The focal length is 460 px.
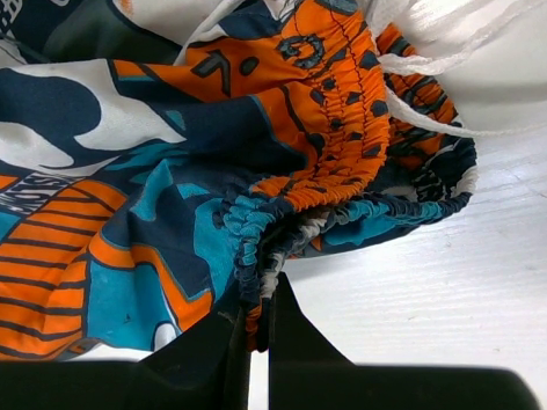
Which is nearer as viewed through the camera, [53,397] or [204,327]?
[53,397]

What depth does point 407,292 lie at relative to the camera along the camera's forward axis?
0.20 meters

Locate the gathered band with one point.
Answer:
[283,209]

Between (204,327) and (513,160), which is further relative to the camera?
(513,160)

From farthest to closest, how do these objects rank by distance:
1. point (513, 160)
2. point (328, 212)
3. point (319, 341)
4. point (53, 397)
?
point (513, 160)
point (328, 212)
point (319, 341)
point (53, 397)

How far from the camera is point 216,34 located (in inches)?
5.68

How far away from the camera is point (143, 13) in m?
0.16

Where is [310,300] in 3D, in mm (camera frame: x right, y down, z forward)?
(18, 48, 224)

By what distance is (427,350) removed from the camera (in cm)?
20.7

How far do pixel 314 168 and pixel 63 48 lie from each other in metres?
0.12

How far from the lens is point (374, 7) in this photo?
137 millimetres

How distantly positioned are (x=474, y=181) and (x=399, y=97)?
35 millimetres

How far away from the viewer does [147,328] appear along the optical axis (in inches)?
7.54

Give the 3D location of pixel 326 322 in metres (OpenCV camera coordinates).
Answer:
(0.027, 0.059, 0.227)

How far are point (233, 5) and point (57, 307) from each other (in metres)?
0.14

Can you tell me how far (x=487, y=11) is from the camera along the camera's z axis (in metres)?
0.13

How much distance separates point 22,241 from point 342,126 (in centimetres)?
14.6

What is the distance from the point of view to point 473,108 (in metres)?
0.15
